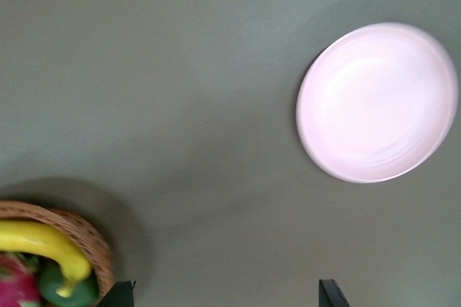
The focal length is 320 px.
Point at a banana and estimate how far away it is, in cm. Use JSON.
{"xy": [5, 235], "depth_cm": 41.0}
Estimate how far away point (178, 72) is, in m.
0.410
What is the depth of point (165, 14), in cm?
39.0
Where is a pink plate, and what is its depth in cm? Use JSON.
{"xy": [378, 96], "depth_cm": 40.8}
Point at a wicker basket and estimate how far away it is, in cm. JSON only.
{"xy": [67, 222], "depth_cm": 40.3}
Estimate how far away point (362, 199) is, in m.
0.460
